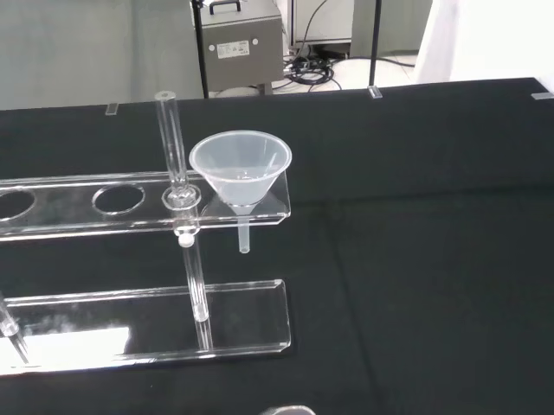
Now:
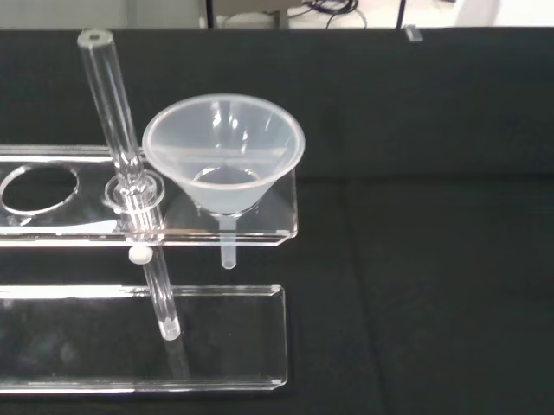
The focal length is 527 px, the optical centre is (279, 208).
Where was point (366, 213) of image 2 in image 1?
[345, 226]
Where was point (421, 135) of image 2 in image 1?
[385, 167]
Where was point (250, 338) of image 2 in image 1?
[261, 317]
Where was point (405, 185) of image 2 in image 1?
[374, 204]
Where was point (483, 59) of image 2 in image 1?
[432, 108]
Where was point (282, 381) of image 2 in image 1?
[287, 343]
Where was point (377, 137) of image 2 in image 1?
[350, 171]
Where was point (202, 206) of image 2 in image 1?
[227, 200]
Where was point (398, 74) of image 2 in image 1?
[364, 123]
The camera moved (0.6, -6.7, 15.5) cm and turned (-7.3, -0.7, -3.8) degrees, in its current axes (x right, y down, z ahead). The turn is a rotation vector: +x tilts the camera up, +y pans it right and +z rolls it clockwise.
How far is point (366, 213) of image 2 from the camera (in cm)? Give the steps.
In image 1: (345, 226)
Lens distortion: small
Without the rotation = (345, 226) rotated by (7.3, 0.7, 3.8) degrees = (353, 163)
Shift in y = 163 - 213 = -50 px
Pixels from centre = 163 - 208 = -45 px
Depth = (focal length * move down - pixels from centre * move ahead) / shift = (527 * (-6.7) - (-45) * 15.5) / (-50) = (-3530.9 - (-697.5)) / (-50) = -2833.4 / (-50) = 56.7 cm
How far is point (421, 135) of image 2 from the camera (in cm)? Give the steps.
In image 1: (385, 167)
Lens distortion: small
Without the rotation = (385, 167) rotated by (7.3, 0.7, 3.8) degrees = (398, 106)
Shift in y = 106 - 135 = -29 px
Pixels from centre = 106 - 208 = -102 px
Depth = (focal length * move down - pixels from centre * move ahead) / shift = (527 * (-6.7) - (-102) * 15.5) / (-29) = (-3530.9 - (-1581)) / (-29) = -1949.9 / (-29) = 67.2 cm
